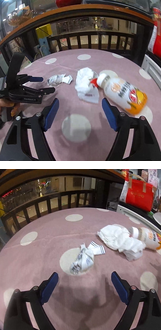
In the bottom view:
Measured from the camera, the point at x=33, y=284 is 0.12m away.
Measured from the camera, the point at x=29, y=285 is 0.12m away.
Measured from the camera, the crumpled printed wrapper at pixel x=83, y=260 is 0.13m away.
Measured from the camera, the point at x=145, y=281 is 0.11m away.
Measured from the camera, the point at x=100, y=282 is 0.13m away.
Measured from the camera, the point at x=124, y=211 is 0.49m away.
